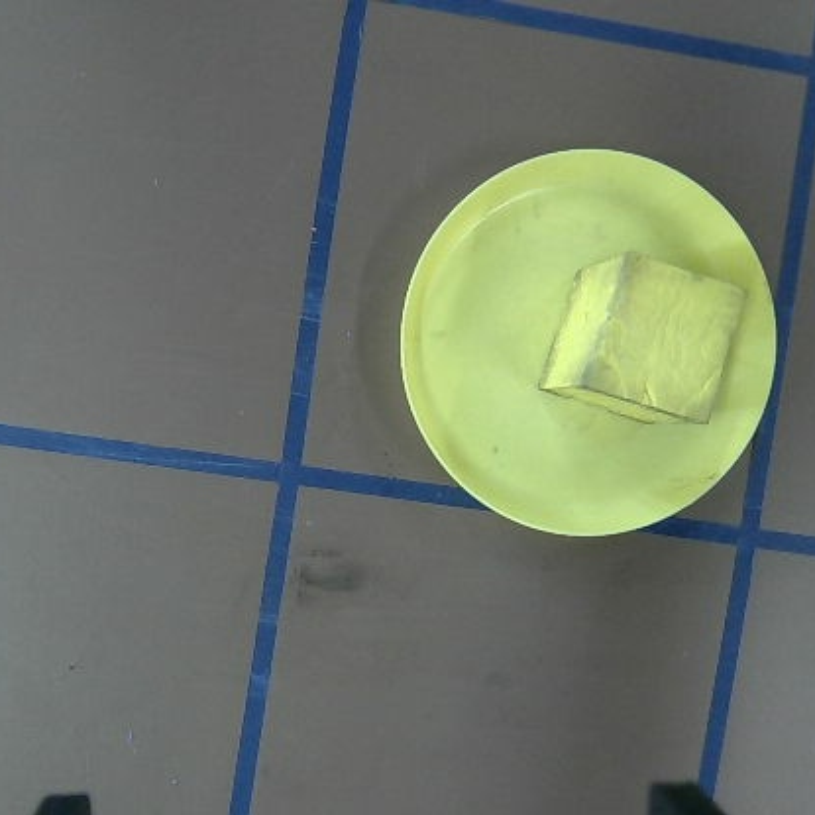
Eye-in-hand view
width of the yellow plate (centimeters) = 18.5
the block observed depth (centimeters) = 39.4
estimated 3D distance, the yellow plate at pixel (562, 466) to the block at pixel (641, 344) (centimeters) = 8.1
